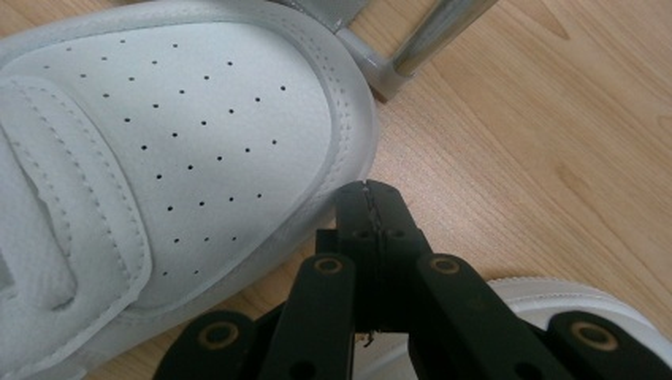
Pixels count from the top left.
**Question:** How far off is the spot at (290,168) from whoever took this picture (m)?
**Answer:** about 0.110 m

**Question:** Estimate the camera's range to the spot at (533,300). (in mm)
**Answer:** about 116 mm

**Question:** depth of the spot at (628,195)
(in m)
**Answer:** about 0.171 m

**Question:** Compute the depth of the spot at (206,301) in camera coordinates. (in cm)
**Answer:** about 10.4 cm

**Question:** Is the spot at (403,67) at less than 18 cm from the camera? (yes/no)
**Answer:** yes

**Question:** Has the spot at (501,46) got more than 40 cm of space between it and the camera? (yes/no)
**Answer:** no

